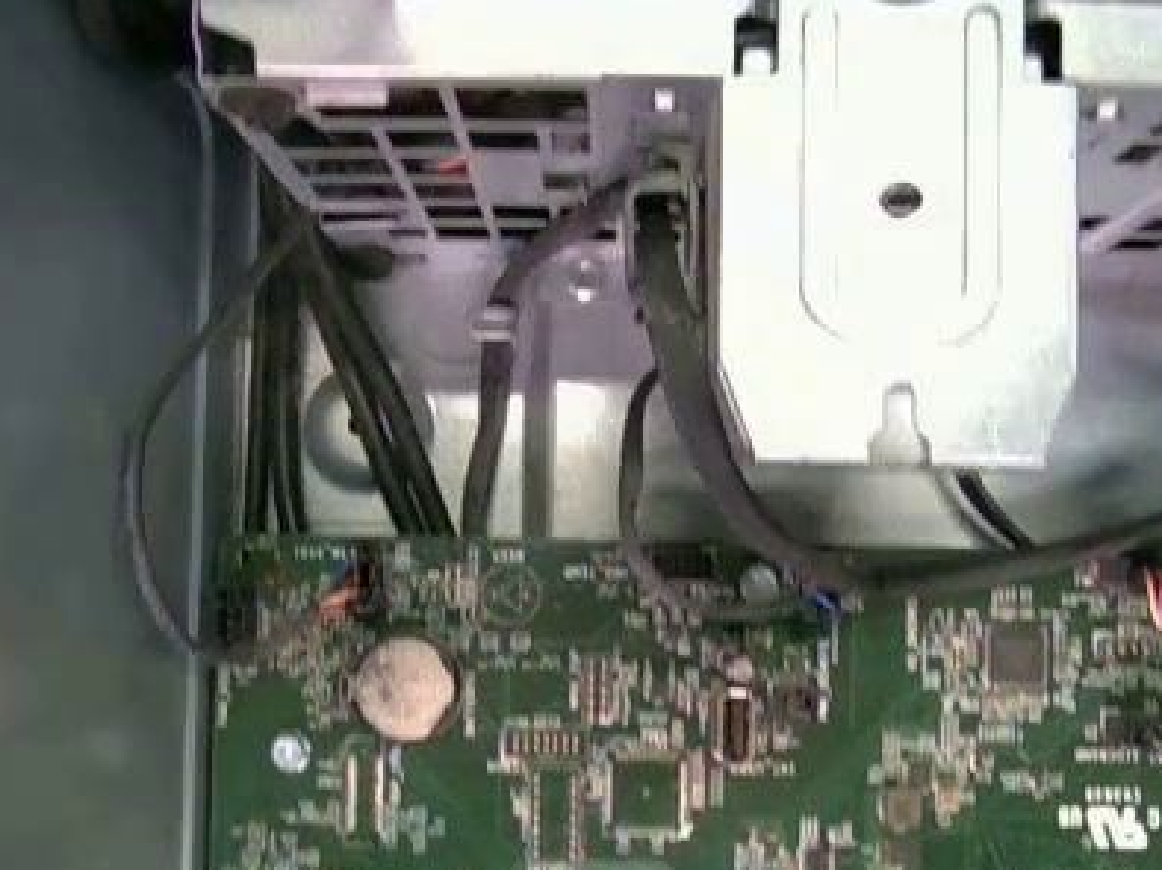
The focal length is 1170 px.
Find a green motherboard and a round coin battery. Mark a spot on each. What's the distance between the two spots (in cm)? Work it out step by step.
Green motherboard: at (965, 721), depth ≈ 23.5 cm
Round coin battery: at (405, 682), depth ≈ 23.1 cm
Difference in the image plane ≈ 11.3 cm
Depth difference = 23.5 - 23.1 = 0.4 cm
Straight-line distance = sqrt(difference in the image plane^2 + depth difference^2) = sqrt(11.3^2 + 0.4^2) = 11.3 cm
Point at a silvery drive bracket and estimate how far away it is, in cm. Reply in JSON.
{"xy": [900, 190], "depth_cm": 15.6}
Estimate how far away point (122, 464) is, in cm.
19.8
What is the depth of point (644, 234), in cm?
17.6
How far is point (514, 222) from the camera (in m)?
0.23
